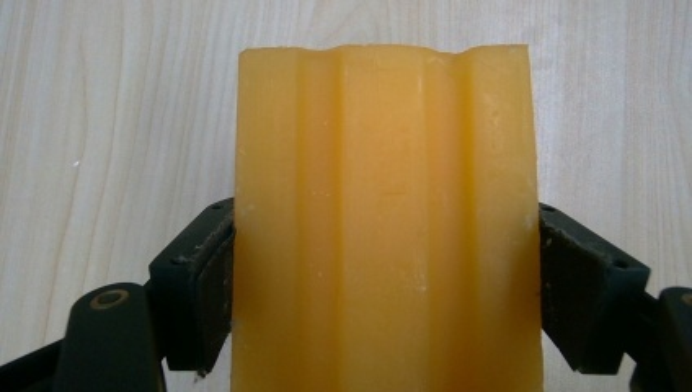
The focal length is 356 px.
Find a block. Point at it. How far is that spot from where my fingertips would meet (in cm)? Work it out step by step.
Where the fingertips would meet: pixel (376, 219), depth ≈ 11.4 cm
Block: pixel (388, 221), depth ≈ 7.6 cm
Forward = object depth - fingertip depth = 7.6 - 11.4 = -3.8 cm
Right of the fingertips ≈ 0.0 cm
Down from the fingertips ≈ -0.2 cm
Straight-line distance = √(forward² + right² + down²) = √((-3.8)² + 0.0² + (-0.2)²) = 3.8 cm
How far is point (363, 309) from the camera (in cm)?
7.4
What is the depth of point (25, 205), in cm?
17.3
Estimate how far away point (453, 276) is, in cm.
7.6
